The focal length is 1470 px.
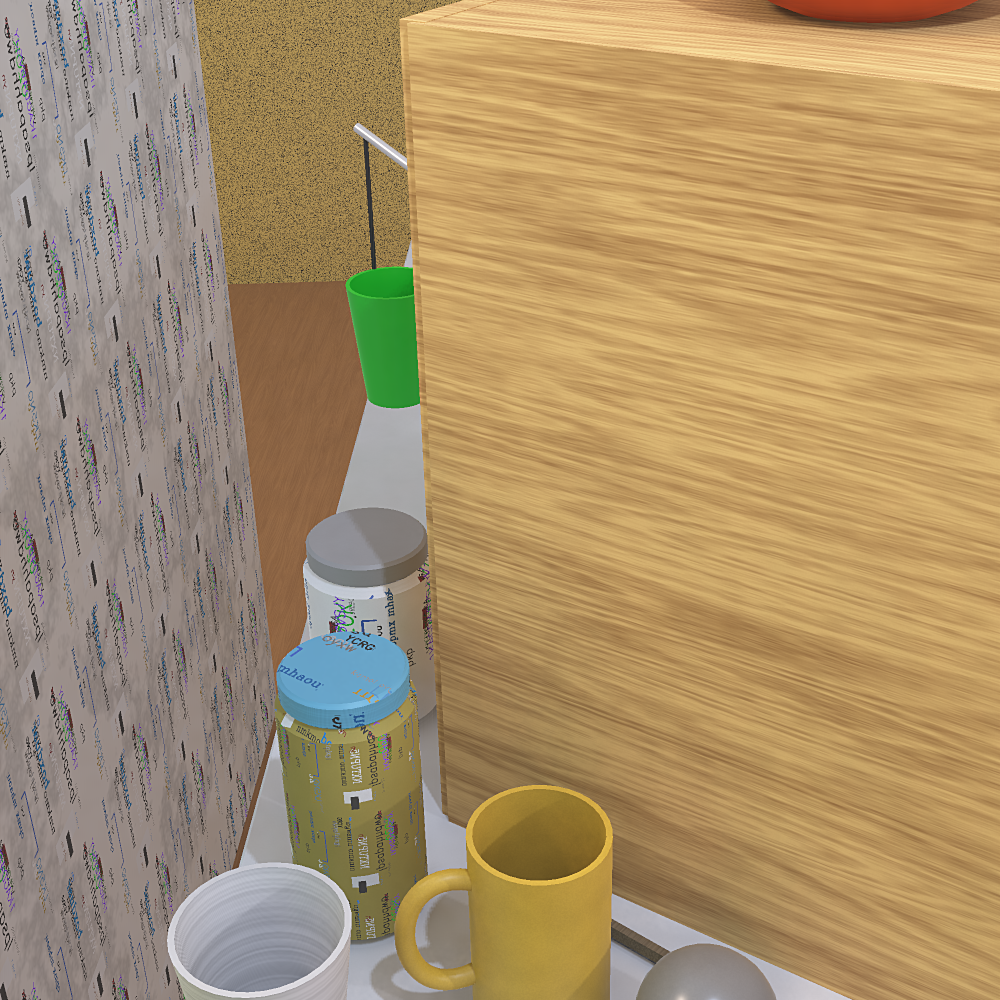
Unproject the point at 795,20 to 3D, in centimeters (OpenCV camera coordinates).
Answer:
(12.4, -20.1, 61.7)

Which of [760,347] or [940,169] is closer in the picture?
[940,169]

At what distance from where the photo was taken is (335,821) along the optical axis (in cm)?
72.1

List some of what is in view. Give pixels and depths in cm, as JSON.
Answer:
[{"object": "jar", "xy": [353, 771], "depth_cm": 70.6}]

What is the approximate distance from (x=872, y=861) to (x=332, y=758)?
0.257 meters

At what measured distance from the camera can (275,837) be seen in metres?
0.837

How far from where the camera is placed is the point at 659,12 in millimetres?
638

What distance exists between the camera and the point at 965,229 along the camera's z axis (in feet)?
1.744

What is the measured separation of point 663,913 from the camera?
0.776 meters

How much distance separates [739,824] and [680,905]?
75 mm

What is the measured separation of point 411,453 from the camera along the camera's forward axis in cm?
125.4

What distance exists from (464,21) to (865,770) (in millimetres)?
375

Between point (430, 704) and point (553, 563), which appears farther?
point (430, 704)

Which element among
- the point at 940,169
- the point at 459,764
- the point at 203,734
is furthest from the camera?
the point at 203,734

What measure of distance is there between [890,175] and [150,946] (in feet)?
4.136

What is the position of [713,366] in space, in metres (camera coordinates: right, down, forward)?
(0.090, -0.056, 0.616)

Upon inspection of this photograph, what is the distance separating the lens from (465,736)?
806mm

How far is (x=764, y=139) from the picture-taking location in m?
0.561
